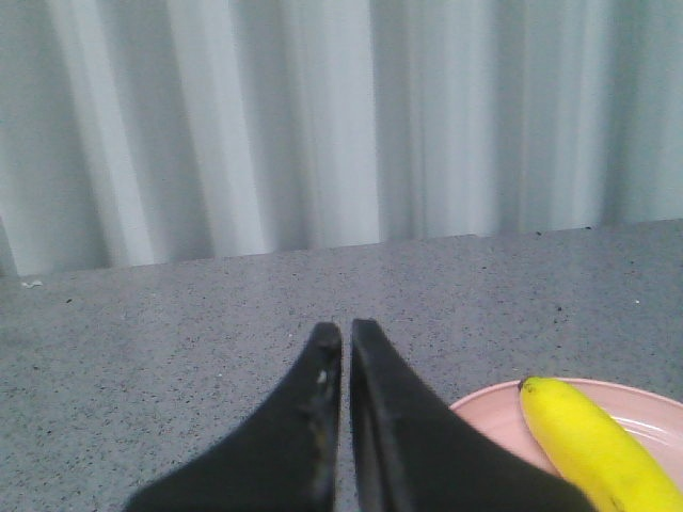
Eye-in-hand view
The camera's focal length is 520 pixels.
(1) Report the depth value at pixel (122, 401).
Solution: About 41.2 centimetres.
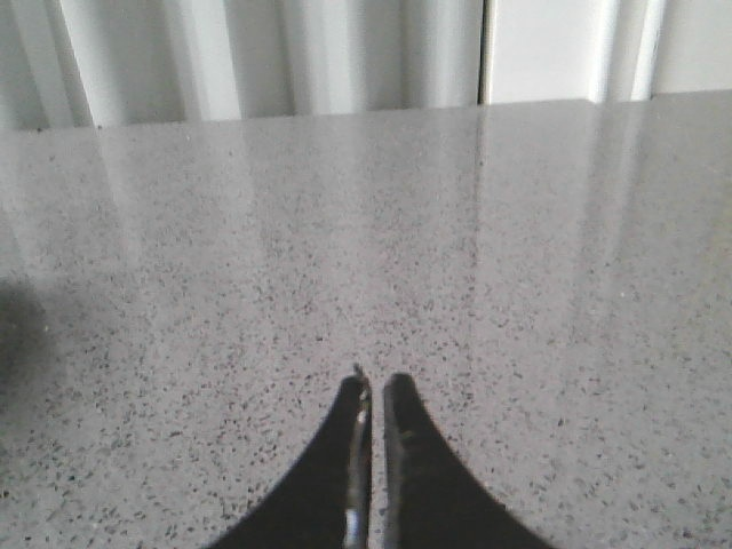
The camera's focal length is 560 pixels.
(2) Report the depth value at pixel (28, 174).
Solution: About 49.2 centimetres.
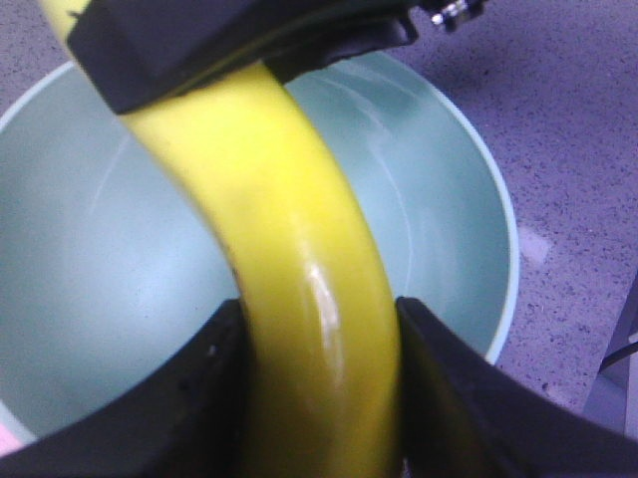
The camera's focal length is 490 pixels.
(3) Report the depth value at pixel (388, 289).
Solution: About 10.0 centimetres.
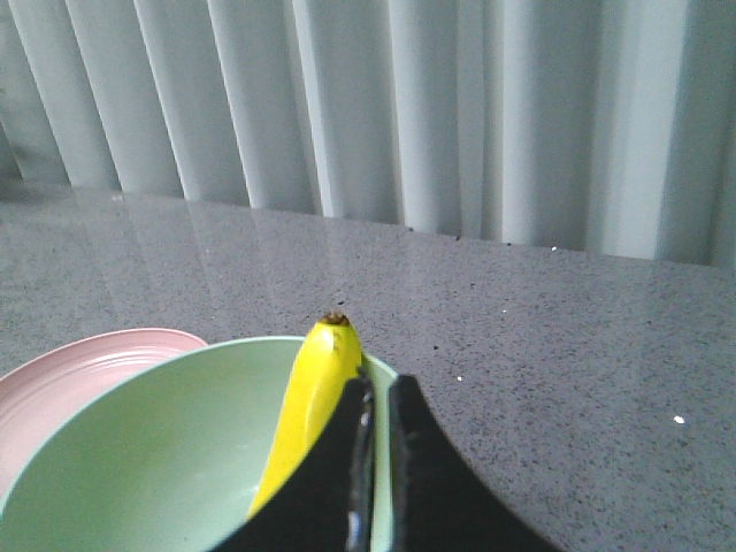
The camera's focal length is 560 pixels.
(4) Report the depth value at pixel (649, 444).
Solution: About 37.3 centimetres.
